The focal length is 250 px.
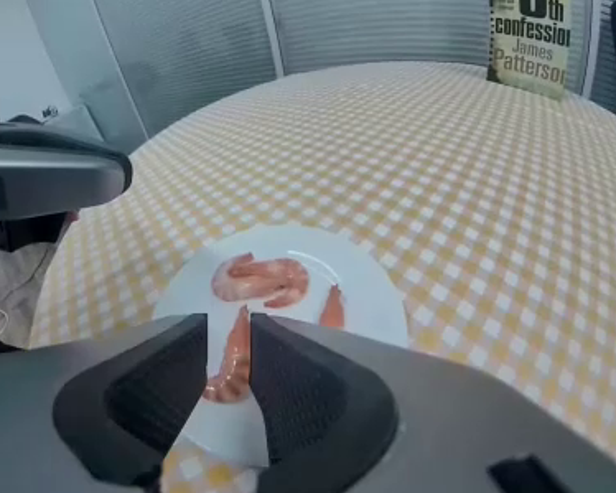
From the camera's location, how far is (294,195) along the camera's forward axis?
244 millimetres

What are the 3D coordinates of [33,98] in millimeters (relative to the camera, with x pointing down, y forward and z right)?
(-1191, 1002, -2255)

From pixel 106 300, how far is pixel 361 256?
0.662ft

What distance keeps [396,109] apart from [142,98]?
1475 millimetres

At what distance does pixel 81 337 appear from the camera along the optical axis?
0.139 m

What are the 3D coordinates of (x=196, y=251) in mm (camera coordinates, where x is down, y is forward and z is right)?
(7, 199, -93)

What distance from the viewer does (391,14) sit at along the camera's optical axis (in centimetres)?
59.1

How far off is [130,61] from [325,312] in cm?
160.7

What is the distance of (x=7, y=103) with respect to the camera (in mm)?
825

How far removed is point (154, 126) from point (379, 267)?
1.634 metres

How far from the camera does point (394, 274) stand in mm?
178

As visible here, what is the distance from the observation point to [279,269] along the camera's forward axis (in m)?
0.175

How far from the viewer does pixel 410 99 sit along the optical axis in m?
0.396

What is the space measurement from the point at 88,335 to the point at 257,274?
0.140 metres

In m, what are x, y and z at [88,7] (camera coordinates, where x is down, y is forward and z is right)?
(-1.383, 0.632, -1.182)

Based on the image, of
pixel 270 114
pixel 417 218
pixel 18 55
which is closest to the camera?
pixel 417 218

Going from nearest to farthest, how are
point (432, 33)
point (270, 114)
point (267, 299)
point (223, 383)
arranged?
point (223, 383)
point (267, 299)
point (270, 114)
point (432, 33)

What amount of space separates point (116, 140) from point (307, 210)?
2.131 metres

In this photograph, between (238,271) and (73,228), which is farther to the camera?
(73,228)

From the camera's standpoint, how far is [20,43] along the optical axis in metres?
0.675

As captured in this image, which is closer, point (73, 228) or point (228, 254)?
point (228, 254)

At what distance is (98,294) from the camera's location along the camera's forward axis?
0.166 m
